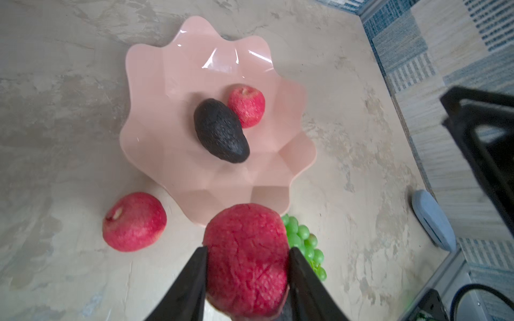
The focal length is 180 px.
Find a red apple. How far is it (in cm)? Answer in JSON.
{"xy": [134, 221], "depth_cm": 16.5}
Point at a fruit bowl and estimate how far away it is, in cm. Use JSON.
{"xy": [184, 72], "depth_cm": 24.5}
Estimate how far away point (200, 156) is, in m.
0.24
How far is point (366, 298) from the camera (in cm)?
32.5
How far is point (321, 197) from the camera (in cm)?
33.5
